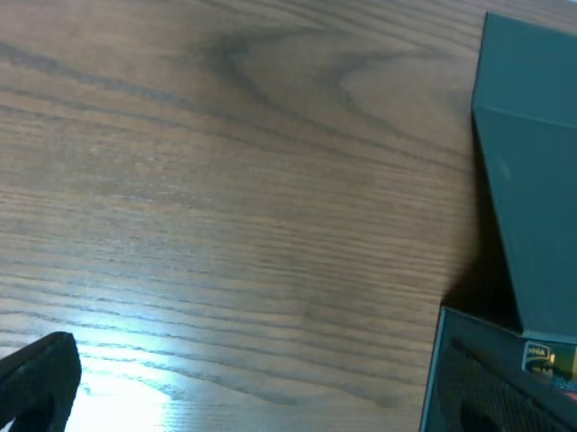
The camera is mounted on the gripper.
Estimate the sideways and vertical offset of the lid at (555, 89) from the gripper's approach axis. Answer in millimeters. The in-plane displacement from the gripper axis to the lid at (555, 89) amounts to 254 mm to the right and 25 mm up.
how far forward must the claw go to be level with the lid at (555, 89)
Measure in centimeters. 27.1 cm.
